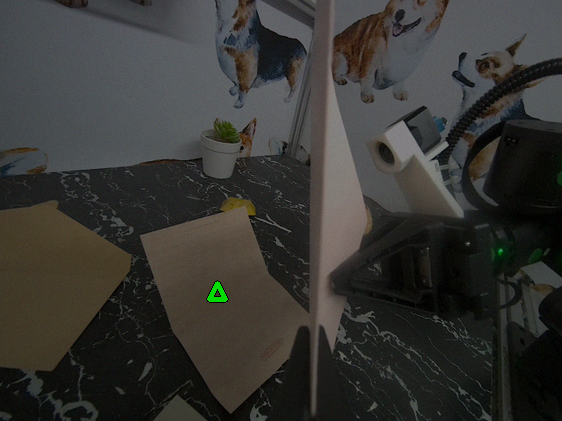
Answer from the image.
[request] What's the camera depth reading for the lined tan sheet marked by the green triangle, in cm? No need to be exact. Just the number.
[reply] 29
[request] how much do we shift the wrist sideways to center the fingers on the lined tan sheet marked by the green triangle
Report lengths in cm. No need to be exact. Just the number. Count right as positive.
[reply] -12
